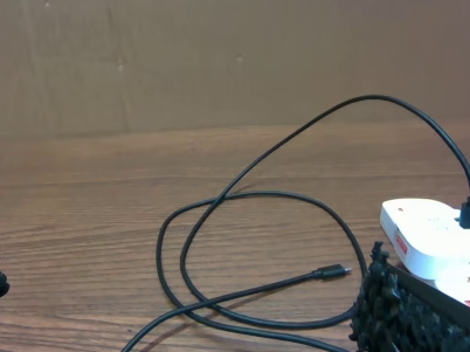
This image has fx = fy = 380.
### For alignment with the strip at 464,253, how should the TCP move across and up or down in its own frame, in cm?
The sideways and vertical offset from the gripper's axis to the strip at 464,253 is 20.2 centimetres right and 11.4 centimetres down.

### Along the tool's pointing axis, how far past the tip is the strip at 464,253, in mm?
Measured along the approach axis, the fingertips are short of the strip at 464,253 by 140 millimetres.

